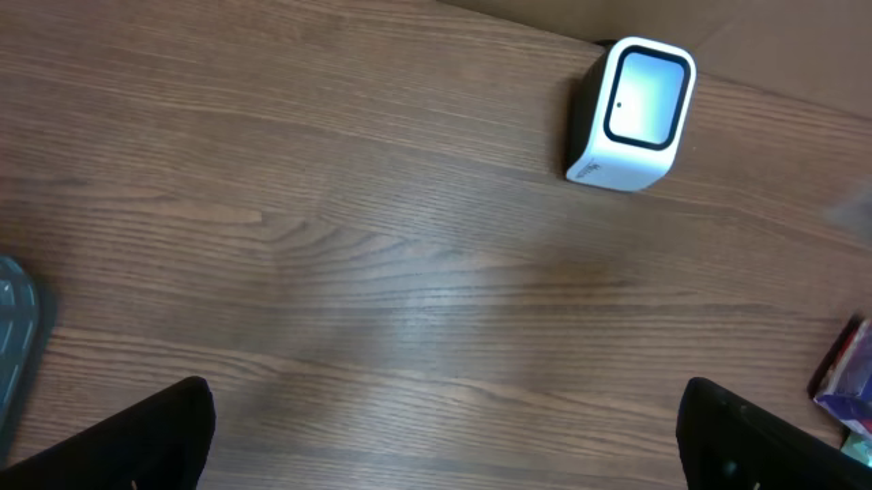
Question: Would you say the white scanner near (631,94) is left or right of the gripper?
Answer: Right

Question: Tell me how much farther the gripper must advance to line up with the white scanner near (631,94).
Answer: 34.6 cm

